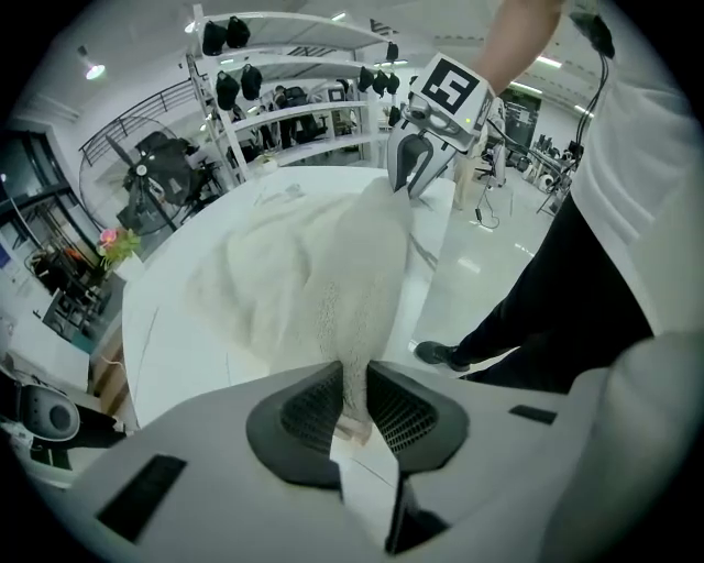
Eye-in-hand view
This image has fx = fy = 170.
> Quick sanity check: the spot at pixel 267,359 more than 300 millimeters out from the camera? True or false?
false
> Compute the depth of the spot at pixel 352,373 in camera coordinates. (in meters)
~0.109 meters
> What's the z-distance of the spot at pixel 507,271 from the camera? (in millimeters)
~1075 millimeters
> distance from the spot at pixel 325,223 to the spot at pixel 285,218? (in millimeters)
~91 millimeters
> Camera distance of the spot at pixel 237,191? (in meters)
~0.457 meters
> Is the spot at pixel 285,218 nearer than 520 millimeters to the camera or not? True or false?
true
